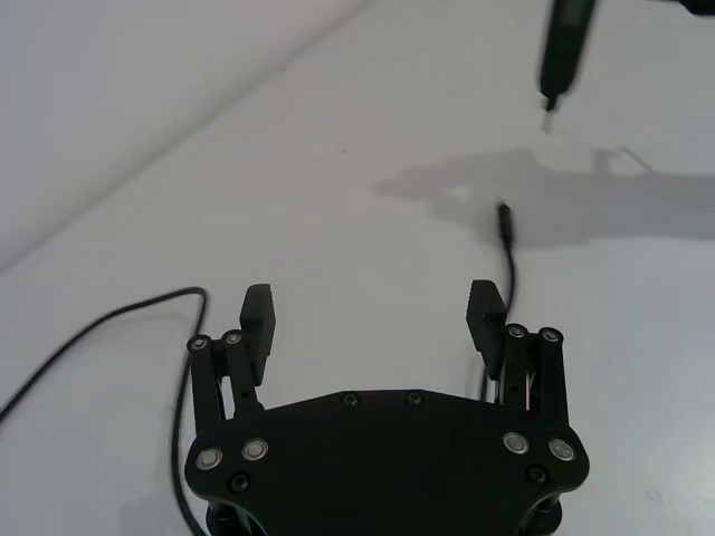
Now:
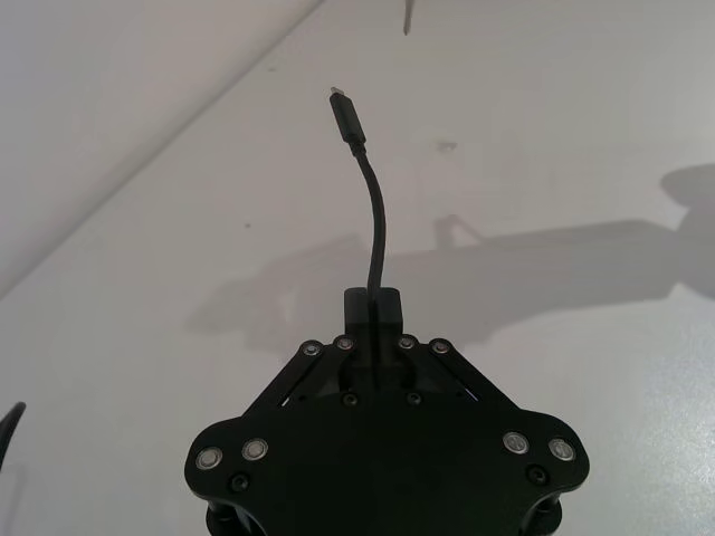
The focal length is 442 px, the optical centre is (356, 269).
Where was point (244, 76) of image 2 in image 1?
[351, 18]
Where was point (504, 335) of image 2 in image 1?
[576, 278]
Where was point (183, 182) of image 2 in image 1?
[287, 111]
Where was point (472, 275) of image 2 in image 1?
[553, 223]
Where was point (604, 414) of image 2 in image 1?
[661, 357]
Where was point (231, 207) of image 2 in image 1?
[331, 137]
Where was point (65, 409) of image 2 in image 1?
[176, 287]
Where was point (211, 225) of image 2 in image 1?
[311, 151]
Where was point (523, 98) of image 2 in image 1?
[634, 65]
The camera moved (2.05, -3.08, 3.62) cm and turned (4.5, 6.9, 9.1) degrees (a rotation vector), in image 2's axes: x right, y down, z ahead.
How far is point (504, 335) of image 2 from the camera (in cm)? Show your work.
Same point in image 1: (576, 278)
Lens distortion: small
With the camera's turn undone = (576, 278) rotated by (-4.5, -6.9, -9.1) degrees = (515, 282)
Disparity in y = 282 - 335 = -53 px
Pixels from centre = 282 - 269 = 13 px
Depth = (focal length * move down - pixels from centre * move ahead) / disparity = (442 * (-3.08) - 13 * 3.62) / (-53) = (-1361.36 - 47.06) / (-53) = -1408.42 / (-53) = 26.6 cm
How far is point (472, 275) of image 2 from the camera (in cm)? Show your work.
Same point in image 1: (553, 223)
Lens distortion: small
With the camera's turn undone = (553, 223) rotated by (-4.5, -6.9, -9.1) degrees = (485, 234)
Disparity in y = 234 - 275 = -41 px
Pixels from centre = 234 - 269 = -35 px
Depth = (focal length * move down - pixels from centre * move ahead) / disparity = (442 * (-3.08) - (-35) * 3.62) / (-41) = (-1361.36 - (-126.7)) / (-41) = -1234.66 / (-41) = 30.1 cm
